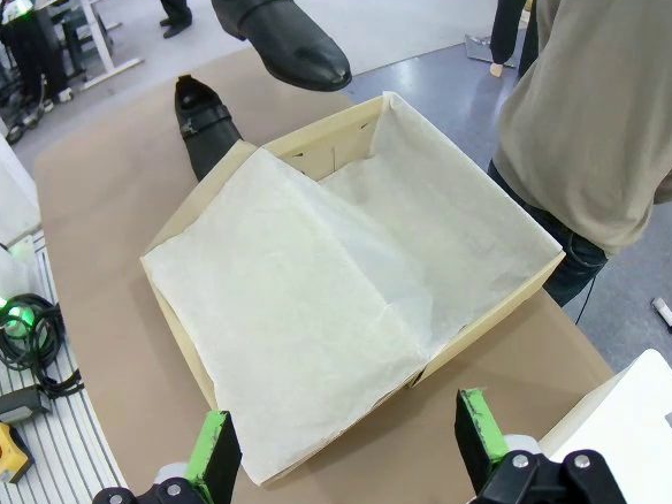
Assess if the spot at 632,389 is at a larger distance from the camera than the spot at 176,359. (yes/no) no
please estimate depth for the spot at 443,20 about 2113 millimetres
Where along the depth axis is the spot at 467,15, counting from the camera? about 2129 millimetres
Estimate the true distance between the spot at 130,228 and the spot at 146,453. about 363 millimetres
